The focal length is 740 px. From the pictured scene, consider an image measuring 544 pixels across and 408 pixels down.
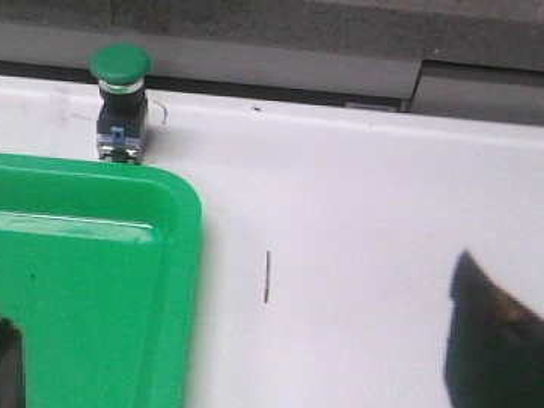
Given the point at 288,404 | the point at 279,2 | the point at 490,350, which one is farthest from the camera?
the point at 279,2

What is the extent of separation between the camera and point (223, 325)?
42.1cm

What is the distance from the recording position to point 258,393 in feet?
1.30

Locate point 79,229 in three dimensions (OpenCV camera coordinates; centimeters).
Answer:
(-11.9, 1.6, 45.5)

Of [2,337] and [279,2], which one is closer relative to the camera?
[2,337]

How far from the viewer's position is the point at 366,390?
40.6cm

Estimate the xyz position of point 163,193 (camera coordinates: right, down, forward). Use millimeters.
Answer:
(-66, -6, 449)

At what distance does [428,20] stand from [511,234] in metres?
0.15

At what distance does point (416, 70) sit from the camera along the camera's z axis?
54.6cm

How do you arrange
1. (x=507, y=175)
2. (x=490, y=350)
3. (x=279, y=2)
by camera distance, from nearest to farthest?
(x=490, y=350) → (x=279, y=2) → (x=507, y=175)

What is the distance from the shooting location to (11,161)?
17.53 inches

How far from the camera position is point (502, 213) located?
0.51m

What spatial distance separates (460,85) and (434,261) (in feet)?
0.50

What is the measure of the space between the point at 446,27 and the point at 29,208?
300mm

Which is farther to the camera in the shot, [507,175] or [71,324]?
[507,175]

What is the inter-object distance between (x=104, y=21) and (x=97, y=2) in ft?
0.05

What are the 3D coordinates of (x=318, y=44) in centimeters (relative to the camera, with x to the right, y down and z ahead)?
(3.3, -11.2, 51.8)

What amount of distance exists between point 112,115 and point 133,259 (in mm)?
99

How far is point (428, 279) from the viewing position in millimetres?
461

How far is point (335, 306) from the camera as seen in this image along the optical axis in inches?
17.34

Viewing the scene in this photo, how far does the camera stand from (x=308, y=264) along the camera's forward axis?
459 mm

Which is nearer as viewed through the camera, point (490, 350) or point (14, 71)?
point (490, 350)

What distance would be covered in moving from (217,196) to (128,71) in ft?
0.33
